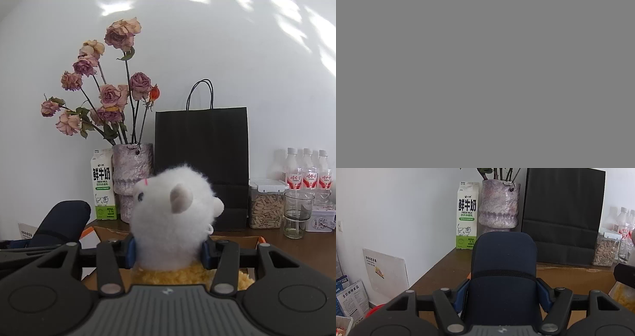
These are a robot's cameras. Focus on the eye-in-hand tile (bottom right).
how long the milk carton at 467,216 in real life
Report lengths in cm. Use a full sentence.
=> Judging from the image, the milk carton at 467,216 is about 23.7 centimetres long.
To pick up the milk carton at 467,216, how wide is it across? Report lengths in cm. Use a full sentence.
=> The milk carton at 467,216 is roughly 7.1 centimetres across.
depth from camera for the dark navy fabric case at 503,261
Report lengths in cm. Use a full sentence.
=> The photo places the dark navy fabric case at 503,261 at a depth of 14.8 centimetres.
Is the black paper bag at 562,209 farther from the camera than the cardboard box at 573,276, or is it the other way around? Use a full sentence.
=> Out of the black paper bag at 562,209 and the cardboard box at 573,276, the one further from the camera is the black paper bag.
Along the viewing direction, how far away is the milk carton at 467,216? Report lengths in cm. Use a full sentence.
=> From the lens, the milk carton at 467,216 is about 53.0 centimetres away.
